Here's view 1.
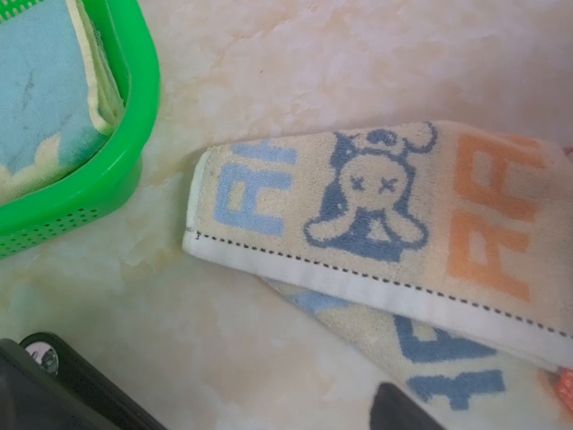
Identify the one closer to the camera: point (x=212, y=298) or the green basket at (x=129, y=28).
The green basket at (x=129, y=28).
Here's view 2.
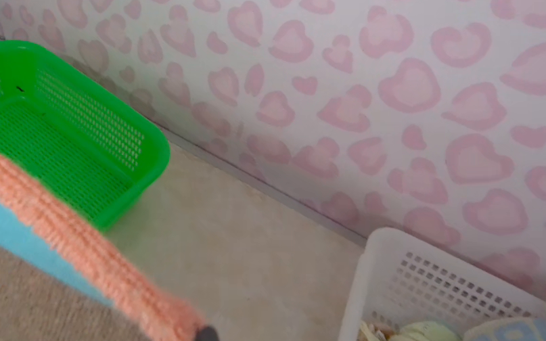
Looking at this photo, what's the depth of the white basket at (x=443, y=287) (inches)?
26 inches.
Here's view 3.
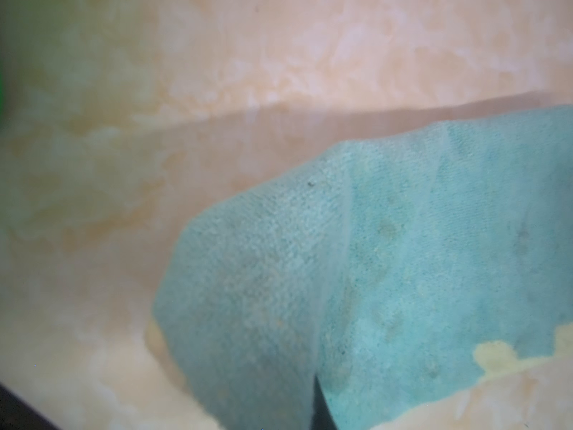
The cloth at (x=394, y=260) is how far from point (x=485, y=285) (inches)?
2 inches.
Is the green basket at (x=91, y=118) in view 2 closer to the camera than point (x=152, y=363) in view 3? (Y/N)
N.
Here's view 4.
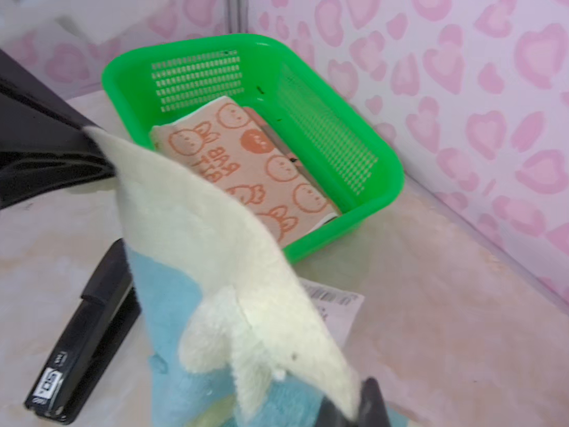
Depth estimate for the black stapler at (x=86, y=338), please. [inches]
14 inches.
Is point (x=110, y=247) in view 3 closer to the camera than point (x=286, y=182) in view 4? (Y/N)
Y.
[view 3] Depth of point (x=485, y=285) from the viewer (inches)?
5 inches.
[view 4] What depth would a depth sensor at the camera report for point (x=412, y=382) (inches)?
14 inches.
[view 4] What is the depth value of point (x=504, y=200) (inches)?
18 inches.
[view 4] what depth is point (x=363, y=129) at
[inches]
18 inches.
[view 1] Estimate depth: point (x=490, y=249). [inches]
9 inches.
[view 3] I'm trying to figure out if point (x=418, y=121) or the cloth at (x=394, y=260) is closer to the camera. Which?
The cloth at (x=394, y=260).
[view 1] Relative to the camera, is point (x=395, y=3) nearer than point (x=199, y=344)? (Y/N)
N.
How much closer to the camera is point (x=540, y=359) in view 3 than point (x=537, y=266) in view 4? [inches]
12 inches.
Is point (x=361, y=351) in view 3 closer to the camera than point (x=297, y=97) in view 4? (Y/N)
Y.
